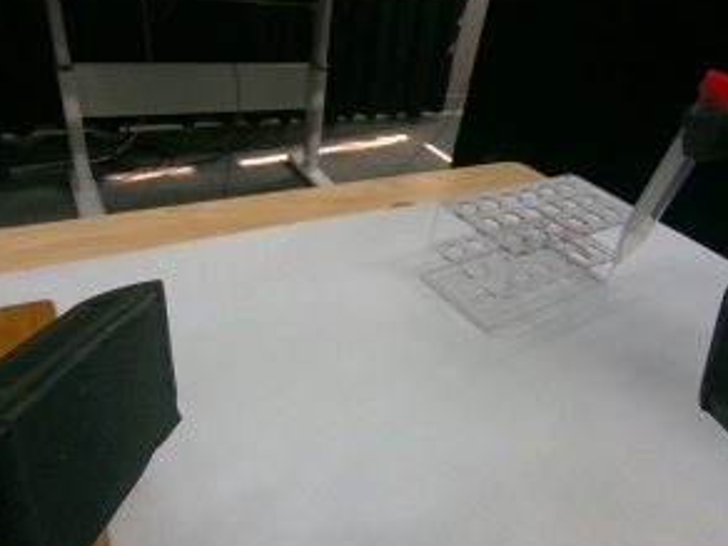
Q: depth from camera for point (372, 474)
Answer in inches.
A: ~11.1 in
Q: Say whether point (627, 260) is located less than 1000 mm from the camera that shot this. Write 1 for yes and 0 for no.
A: 1
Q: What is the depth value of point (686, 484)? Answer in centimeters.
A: ~30.2 cm
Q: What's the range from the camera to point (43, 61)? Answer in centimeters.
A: ~189.9 cm
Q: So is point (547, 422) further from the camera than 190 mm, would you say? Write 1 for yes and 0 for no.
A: 1
